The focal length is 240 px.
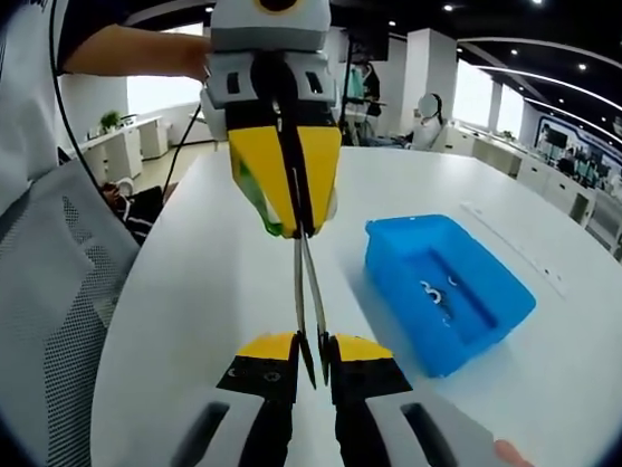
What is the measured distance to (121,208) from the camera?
68.3 centimetres

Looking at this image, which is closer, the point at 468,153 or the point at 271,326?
the point at 271,326

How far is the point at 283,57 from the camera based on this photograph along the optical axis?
122 mm

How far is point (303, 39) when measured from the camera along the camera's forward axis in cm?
11.8

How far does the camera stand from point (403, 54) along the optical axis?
10.464ft

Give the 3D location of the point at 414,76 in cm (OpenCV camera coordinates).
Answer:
(174.9, -265.6, 306.1)

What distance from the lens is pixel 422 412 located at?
46 millimetres

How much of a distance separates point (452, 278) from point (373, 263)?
4.06 inches

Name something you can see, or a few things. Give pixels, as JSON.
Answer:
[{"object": "tweezers", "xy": [302, 256]}]

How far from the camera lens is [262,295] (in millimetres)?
220

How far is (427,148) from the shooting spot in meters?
1.826

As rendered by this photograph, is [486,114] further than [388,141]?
Yes

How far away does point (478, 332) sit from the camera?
0.572 ft

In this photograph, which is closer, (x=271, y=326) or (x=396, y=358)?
(x=396, y=358)

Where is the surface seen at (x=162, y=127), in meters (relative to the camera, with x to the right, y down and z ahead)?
(-2.521, -1.754, 3.107)

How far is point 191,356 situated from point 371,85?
2794mm

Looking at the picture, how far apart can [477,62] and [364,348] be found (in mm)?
5796

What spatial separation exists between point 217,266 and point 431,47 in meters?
4.278
